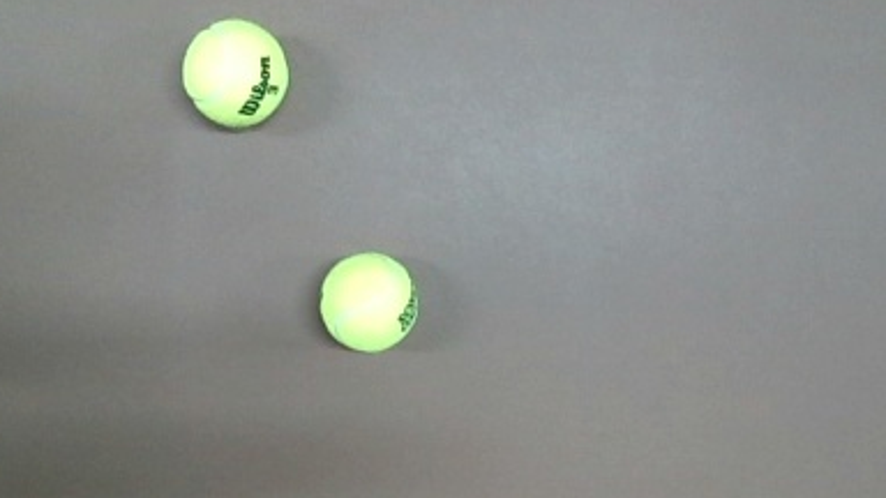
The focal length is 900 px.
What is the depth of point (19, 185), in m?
0.615
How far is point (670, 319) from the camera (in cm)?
68.3
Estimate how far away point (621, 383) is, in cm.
68.2
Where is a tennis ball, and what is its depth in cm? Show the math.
Position in the image: (234, 74)
Edge pixels: (197, 35), (274, 111)
Size in the image = sqrt((274 - 197)^2 + (111 - 35)^2) = 108 px
Actual size: about 6.7 cm
Distance = focal length * actual size / size in the image = 900 * 6.7 / 108 = 55.8 cm
